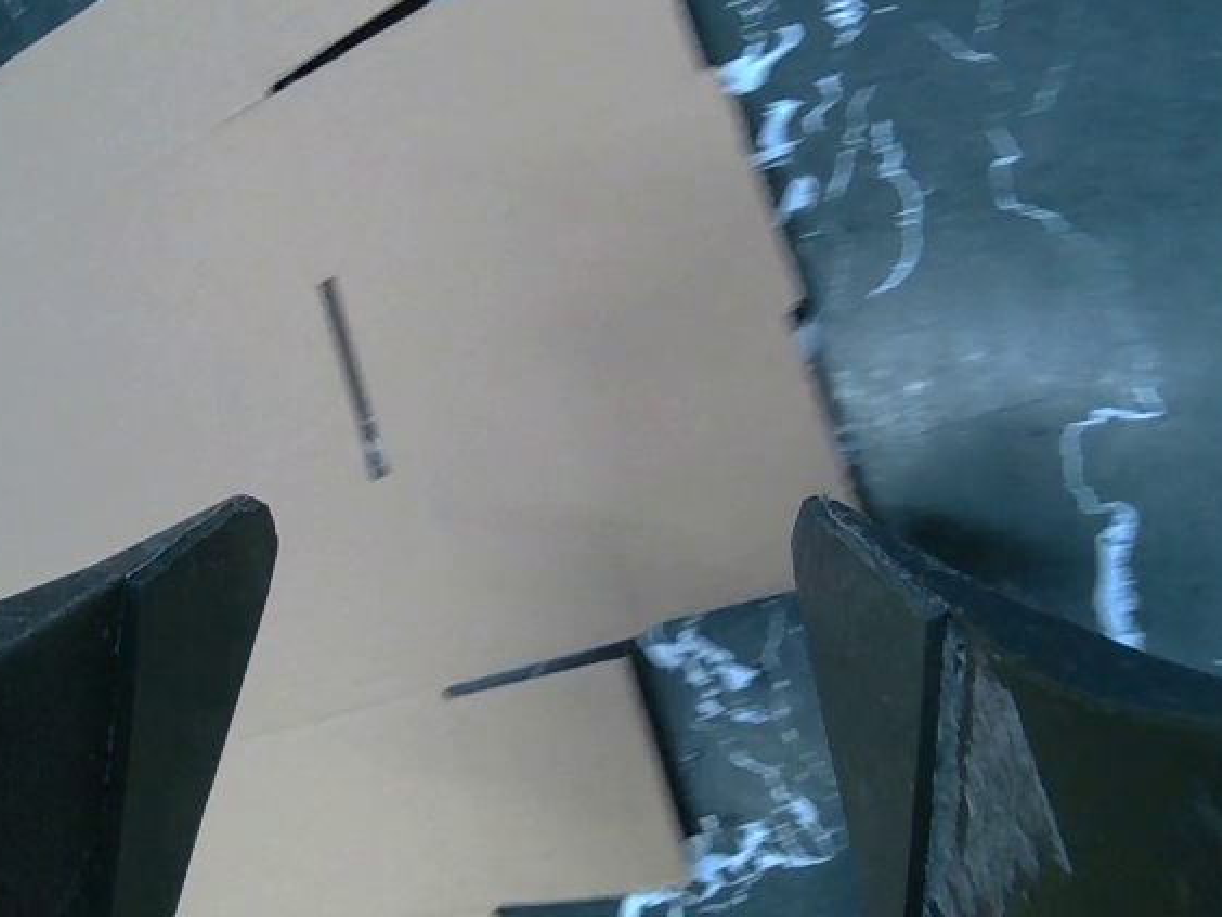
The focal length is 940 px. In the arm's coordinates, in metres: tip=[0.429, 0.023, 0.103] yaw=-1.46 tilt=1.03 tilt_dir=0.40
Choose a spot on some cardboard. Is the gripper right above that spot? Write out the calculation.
Cardboard: pixel (306, 311)
Spot straight below the gripper: (691, 507)
Error right in the picture ≈ -0.116 m
Error up in the picture ≈ 0.057 m
Picture right, in the arm's axes = (cos(yaw), sin(yaw)) = (cos(-1.46), sin(-1.46)) = (0.111, -0.994)
Picture up, in the arm's axes = (-sin(yaw), cos(yaw)) = (0.994, 0.111)
Move = error right × picture right + error up × picture up = -0.116 × (0.111, -0.994) + 0.057 × (0.994, 0.111) = (0.044, 0.122) m
Target = tip + move = (0.429, 0.023) + (0.044, 0.122) = (0.473, 0.145) m
Length of the move = √(0.044² + 0.122²) = 0.130 m
Lined up (within 0.02 m)? 0.130 ≥ 0.02, so no
